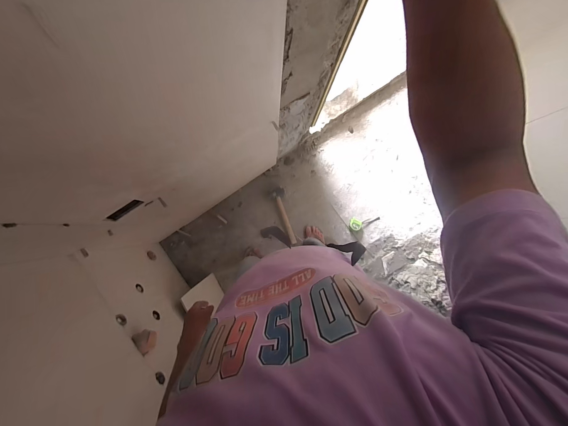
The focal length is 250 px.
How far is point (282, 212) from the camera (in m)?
1.316
